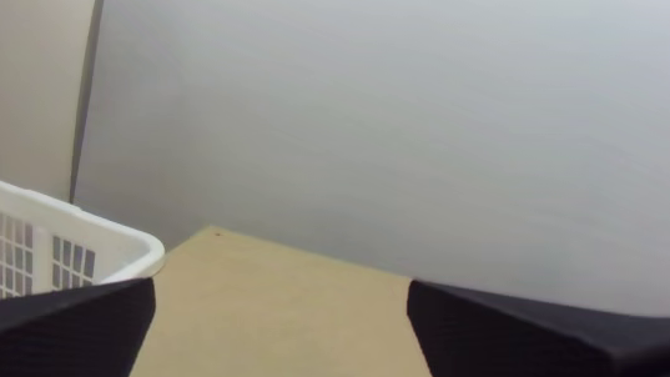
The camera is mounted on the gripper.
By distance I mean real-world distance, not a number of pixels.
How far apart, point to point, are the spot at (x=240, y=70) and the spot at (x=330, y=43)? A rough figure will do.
153 mm
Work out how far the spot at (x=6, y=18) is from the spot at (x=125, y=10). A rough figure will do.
381 mm
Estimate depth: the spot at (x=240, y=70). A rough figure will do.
669 mm
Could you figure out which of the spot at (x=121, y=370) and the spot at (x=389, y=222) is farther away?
the spot at (x=389, y=222)
